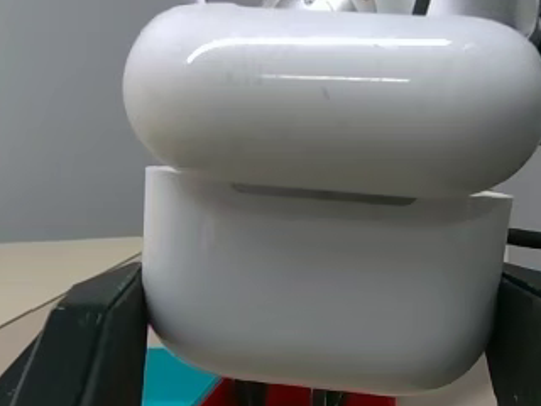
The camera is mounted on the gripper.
Along the camera's viewing axis, the spot at (x=389, y=112) is seventy-five millimetres out.
The distance of the case seen at (x=325, y=180) from the spot at (x=296, y=334) is about twenty-three millimetres.
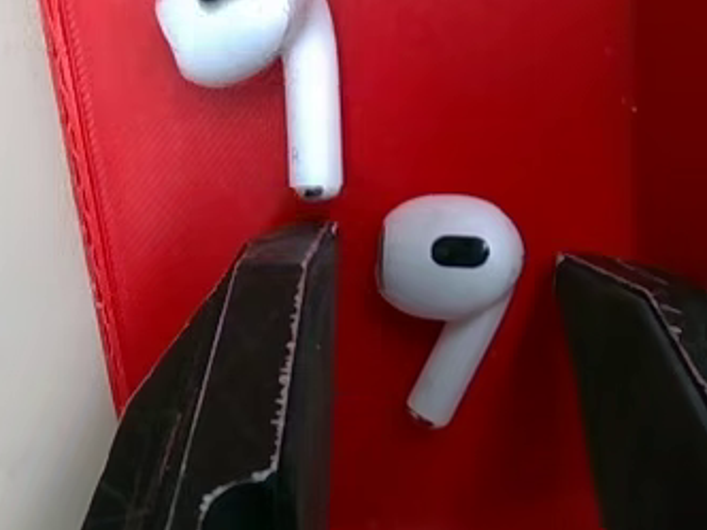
Along the camera's viewing axis, the spot at (x=371, y=260) is one hundred four millimetres out.
The distance of the spot at (x=371, y=260) from the spot at (x=43, y=116) is about forty-two millimetres.
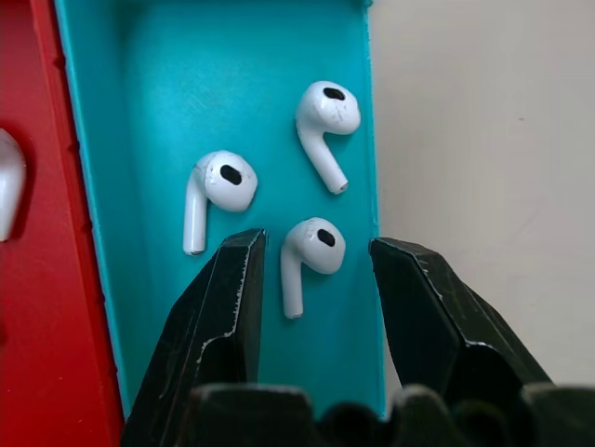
Along the camera's viewing axis, the blue tray seen at (x=168, y=75) is one hundred three millimetres out.
The distance of the spot at (x=59, y=264) from the blue tray seen at (x=168, y=75) is about sixty millimetres.
